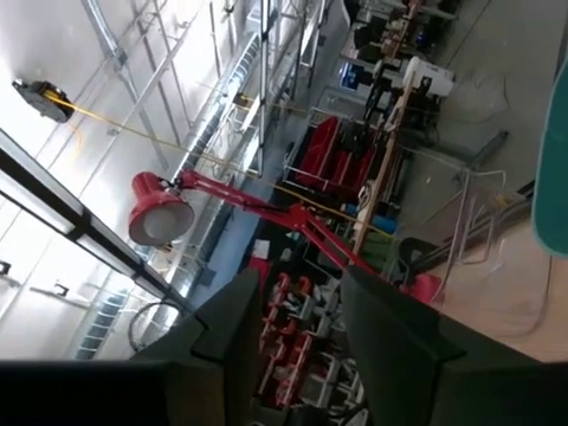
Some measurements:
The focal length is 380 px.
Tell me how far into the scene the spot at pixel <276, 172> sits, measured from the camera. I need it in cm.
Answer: 513 cm
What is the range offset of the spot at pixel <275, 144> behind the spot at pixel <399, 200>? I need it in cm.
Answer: 70 cm
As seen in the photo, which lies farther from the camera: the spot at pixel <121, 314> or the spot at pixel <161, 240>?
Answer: the spot at pixel <121, 314>
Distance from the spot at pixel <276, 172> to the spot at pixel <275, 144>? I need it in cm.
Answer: 37 cm
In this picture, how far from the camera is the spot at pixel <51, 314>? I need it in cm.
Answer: 358 cm
